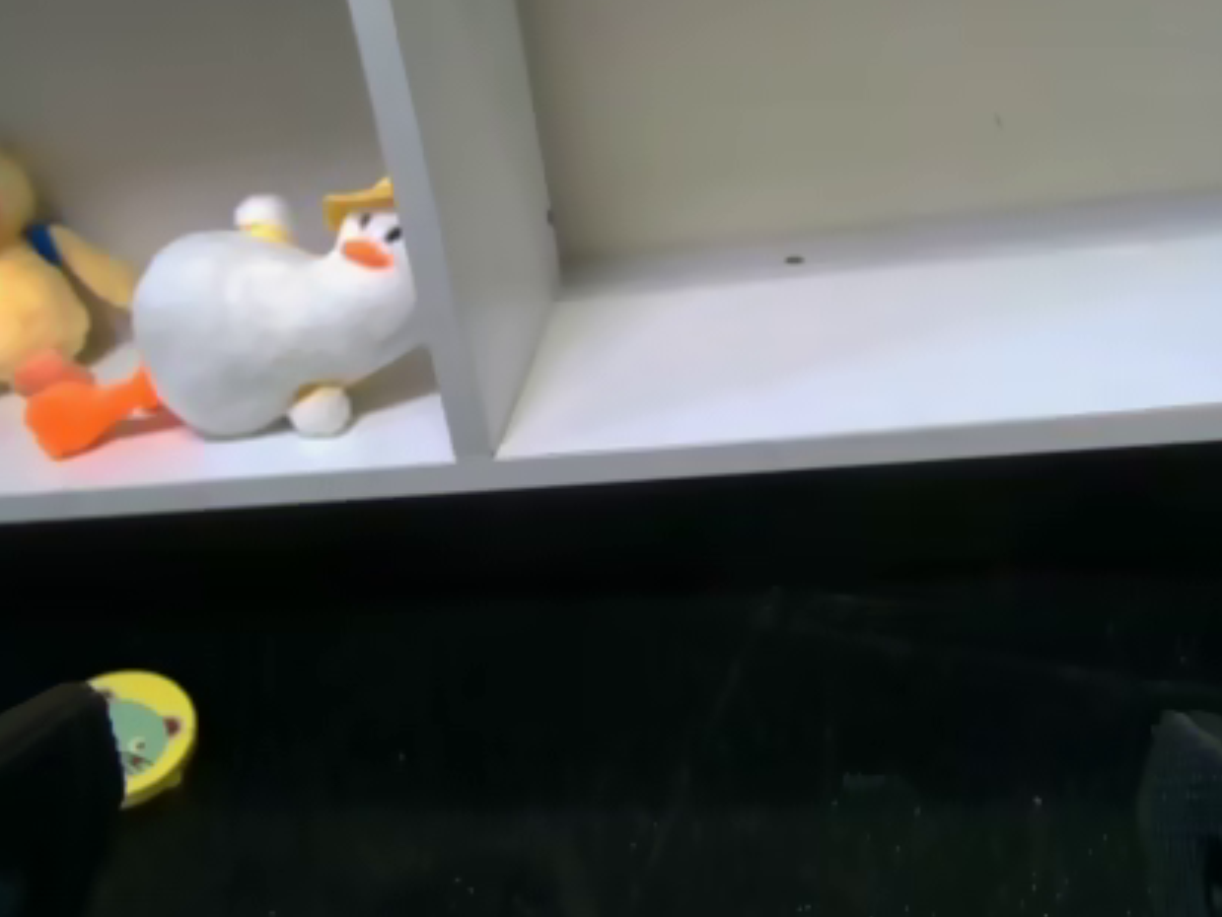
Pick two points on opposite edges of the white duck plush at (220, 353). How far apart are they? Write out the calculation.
True size ≈ 7.3 cm
Endpoints: (204, 235), (231, 434)
Size in the image = √((231 − 204)² + (434 − 235)²) = 201 px
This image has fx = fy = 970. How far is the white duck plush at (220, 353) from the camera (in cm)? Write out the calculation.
Depth = focal length × true size ÷ size in the image = 970 × 7.3 ÷ 201 = 35.2 cm
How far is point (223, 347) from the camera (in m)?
0.34
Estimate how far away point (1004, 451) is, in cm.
29.7
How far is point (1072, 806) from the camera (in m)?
0.28
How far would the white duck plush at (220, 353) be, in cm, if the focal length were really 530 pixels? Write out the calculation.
Depth = focal length × true size ÷ size in the image = 530 × 7.3 ÷ 201 = 19.2 cm
